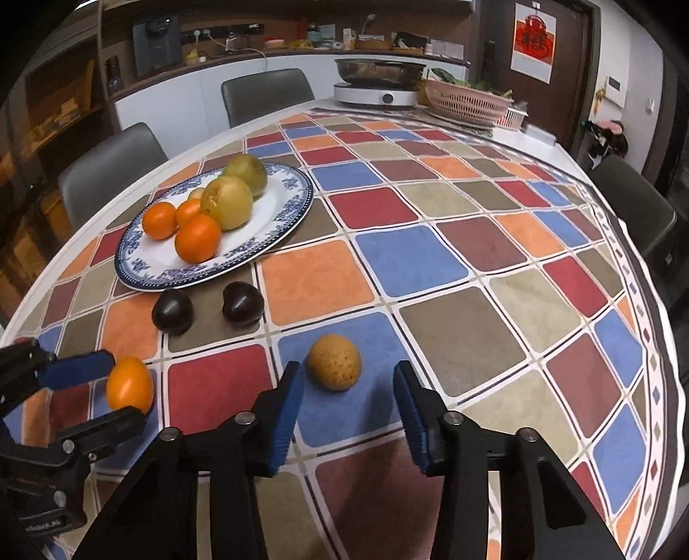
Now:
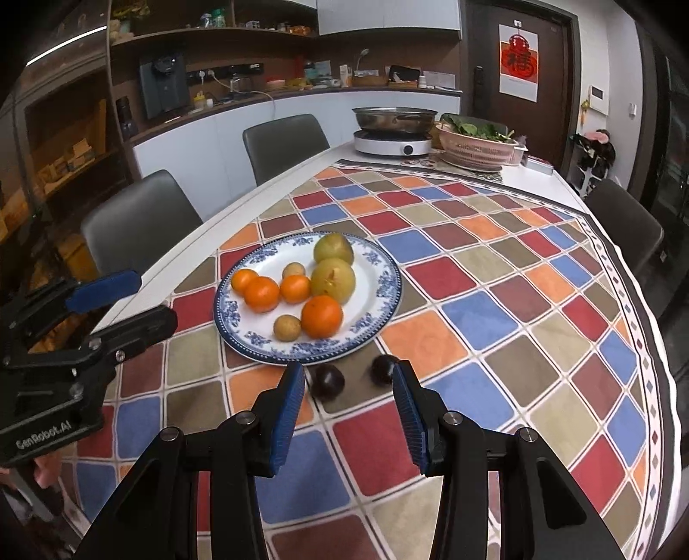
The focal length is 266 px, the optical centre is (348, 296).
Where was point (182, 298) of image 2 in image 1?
[110, 234]
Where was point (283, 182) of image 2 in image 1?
[247, 127]
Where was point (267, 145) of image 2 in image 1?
[245, 96]
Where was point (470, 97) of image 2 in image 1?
[479, 70]
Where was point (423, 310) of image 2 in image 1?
[330, 239]
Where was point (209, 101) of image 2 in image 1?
[202, 59]
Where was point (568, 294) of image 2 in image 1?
[554, 251]
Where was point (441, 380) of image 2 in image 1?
[321, 329]
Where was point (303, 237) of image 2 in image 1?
hidden
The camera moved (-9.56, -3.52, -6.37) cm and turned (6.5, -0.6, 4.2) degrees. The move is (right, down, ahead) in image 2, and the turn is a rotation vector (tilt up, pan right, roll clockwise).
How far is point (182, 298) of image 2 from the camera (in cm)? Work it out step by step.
In image 1: (110, 234)
Lens distortion: too large to triangulate
Depth ≈ 31.6 cm
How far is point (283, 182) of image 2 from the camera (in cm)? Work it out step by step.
In image 1: (247, 127)
Lens distortion: too large to triangulate
Depth ≈ 60.6 cm
